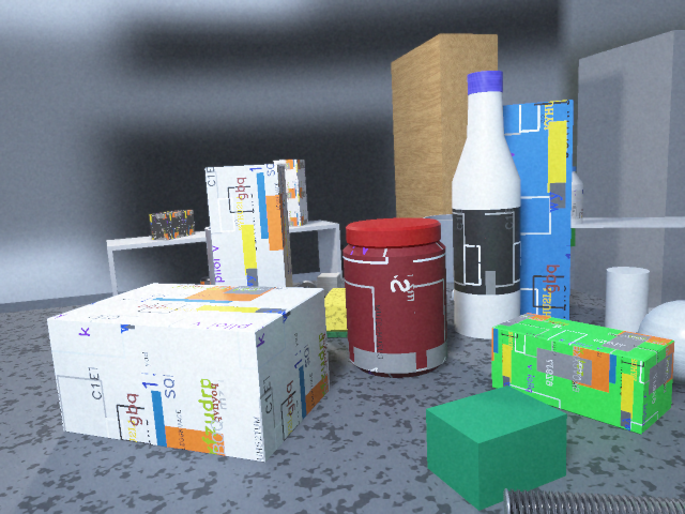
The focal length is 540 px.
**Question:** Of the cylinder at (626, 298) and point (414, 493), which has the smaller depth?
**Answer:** point (414, 493)

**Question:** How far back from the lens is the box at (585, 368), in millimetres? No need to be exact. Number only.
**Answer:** 321

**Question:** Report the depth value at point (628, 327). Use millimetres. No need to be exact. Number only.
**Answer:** 473

